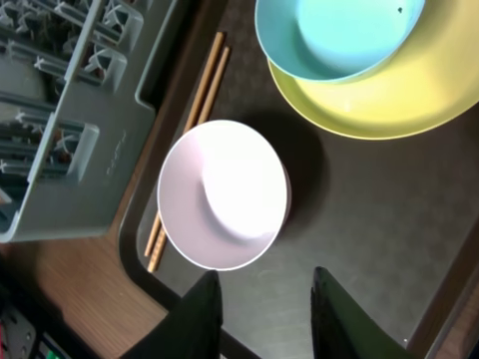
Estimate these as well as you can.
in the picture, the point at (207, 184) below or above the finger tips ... Above.
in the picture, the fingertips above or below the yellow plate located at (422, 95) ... Below.
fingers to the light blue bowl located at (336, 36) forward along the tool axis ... 0.22 m.
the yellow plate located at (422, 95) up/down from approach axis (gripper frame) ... 0.03 m up.
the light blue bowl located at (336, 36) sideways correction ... 0.06 m right.
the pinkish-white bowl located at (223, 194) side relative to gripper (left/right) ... Left.
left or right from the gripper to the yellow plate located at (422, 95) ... Right.
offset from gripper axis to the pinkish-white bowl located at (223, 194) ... 0.04 m left / 0.07 m down.
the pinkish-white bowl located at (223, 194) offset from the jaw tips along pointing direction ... 0.20 m.
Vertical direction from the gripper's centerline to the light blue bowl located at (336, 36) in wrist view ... Up.
